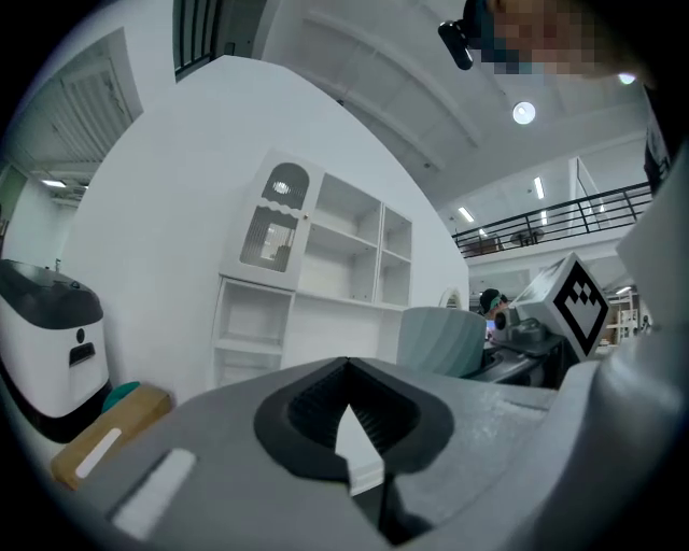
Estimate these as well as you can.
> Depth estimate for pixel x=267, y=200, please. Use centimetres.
around 58.3 centimetres
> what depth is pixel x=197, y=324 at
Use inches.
around 22.7 inches
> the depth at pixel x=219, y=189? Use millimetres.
around 654 millimetres
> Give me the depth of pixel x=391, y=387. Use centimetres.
around 6.6 centimetres
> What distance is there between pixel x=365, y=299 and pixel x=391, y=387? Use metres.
around 0.783 metres
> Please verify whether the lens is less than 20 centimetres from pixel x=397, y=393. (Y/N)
Y
